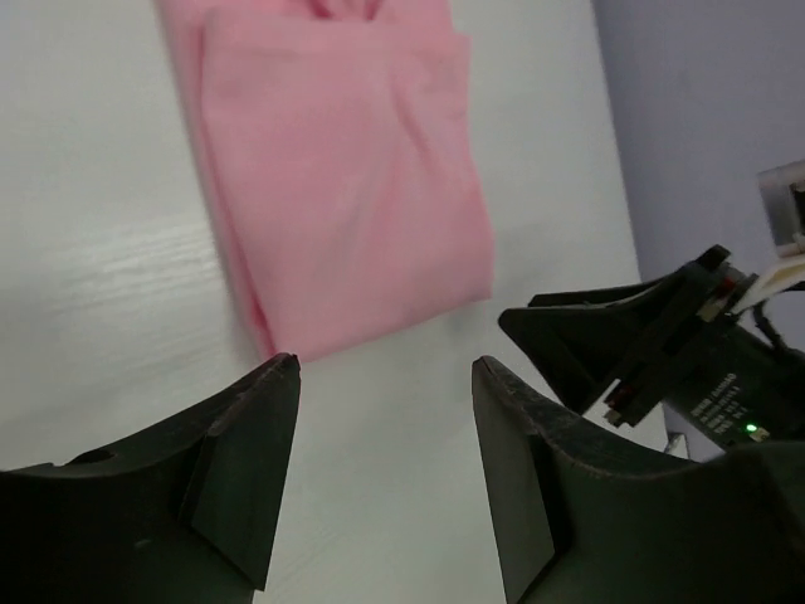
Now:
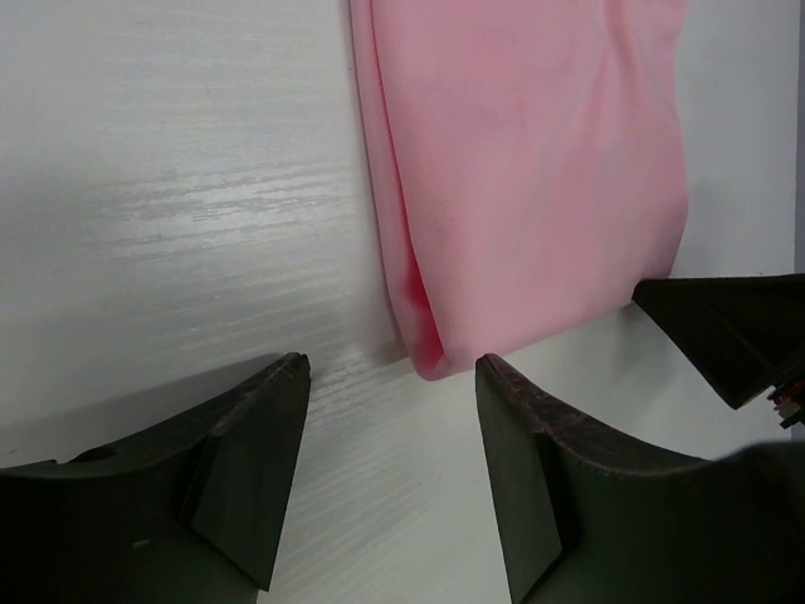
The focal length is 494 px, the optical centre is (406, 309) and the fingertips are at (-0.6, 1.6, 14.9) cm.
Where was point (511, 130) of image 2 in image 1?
[323, 200]
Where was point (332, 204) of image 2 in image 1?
[195, 263]
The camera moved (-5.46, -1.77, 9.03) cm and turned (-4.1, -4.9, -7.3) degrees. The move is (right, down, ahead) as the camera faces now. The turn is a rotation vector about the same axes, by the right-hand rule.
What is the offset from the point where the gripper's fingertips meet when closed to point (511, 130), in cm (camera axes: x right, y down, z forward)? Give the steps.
In image 1: (323, 200)
Lens distortion: small
With the camera's turn undone = (323, 200) rotated by (4.1, 4.9, 7.3) degrees = (382, 156)
Shift in x = 382 - 511 = -129 px
Pixels from centre = 382 - 406 = -24 px
Depth = (focal length × move right - pixels from centre × move ahead) / shift = (494 × (-5.46) - (-24) × 9.03) / (-129) = (-2697.24 - (-216.72)) / (-129) = -2480.52 / (-129) = 19.2 cm
Right of the camera = (x - centre x) × depth / focal length = (511 - 406) × 19.2 / 494 = 4.1 cm
Down from the camera = (y - centre y) × depth / focal length = (130 - 309) × 19.2 / 494 = -7.0 cm
From the fingertips = (right, down, depth) - fingertips = (4.1, -7.0, 19.2) - (-0.6, 1.6, 14.9) = (4.7, -8.6, 4.3) cm
Would closing now pinch that exact spot? no
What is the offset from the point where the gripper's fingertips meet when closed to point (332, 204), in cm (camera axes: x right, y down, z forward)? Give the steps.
In image 1: (195, 263)
Lens distortion: small
With the camera's turn undone = (195, 263) rotated by (4.1, 4.9, 7.3) degrees = (251, 206)
Shift in x = 251 - 332 = -81 px
Pixels from centre = 251 - 406 = -155 px
Depth = (focal length × move right - pixels from centre × move ahead) / shift = (494 × (-5.46) - (-155) × 9.03) / (-81) = (-2697.24 - (-1399.65)) / (-81) = -1297.59 / (-81) = 16.0 cm
Right of the camera = (x - centre x) × depth / focal length = (332 - 406) × 16.0 / 494 = -2.4 cm
Down from the camera = (y - centre y) × depth / focal length = (204 - 309) × 16.0 / 494 = -3.4 cm
From the fingertips = (right, down, depth) - fingertips = (-2.4, -3.4, 16.0) - (-0.6, 1.6, 14.9) = (-1.8, -5.0, 1.1) cm
Would closing now pinch that exact spot? no
